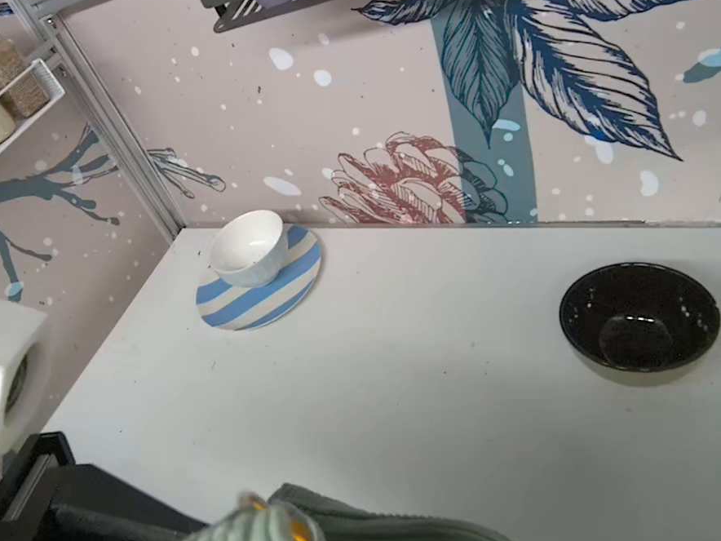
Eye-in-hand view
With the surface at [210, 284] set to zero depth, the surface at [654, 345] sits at -27.5 cm.
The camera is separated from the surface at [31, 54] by 73.9 cm.
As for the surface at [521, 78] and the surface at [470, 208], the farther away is the surface at [470, 208].
